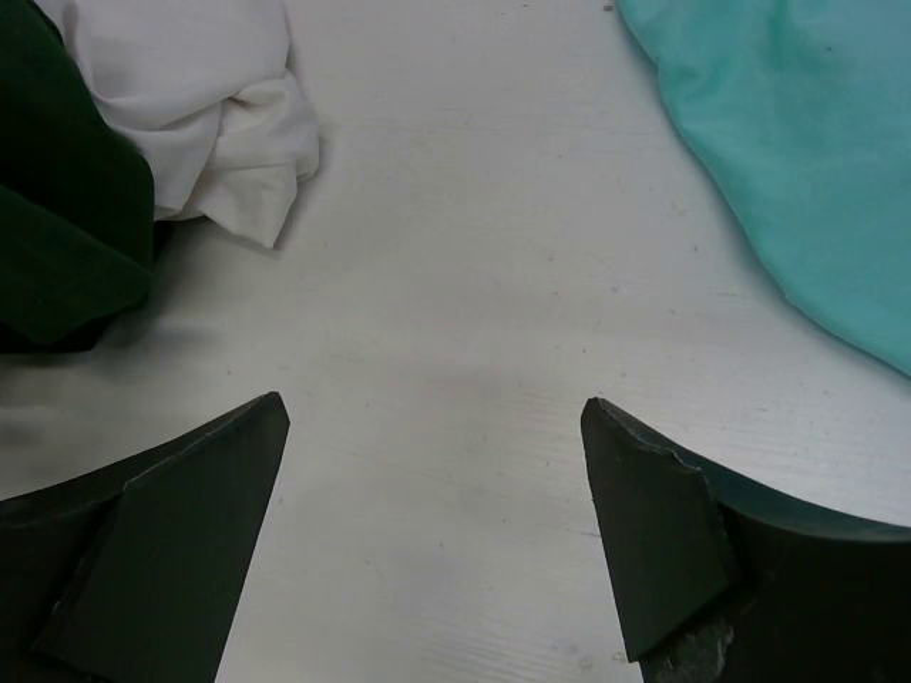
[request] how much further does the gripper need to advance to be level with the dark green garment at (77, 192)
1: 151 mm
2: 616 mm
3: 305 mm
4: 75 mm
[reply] 1: 151 mm
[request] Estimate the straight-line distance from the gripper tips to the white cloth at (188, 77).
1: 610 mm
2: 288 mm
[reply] 2: 288 mm
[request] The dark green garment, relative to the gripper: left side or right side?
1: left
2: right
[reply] 1: left
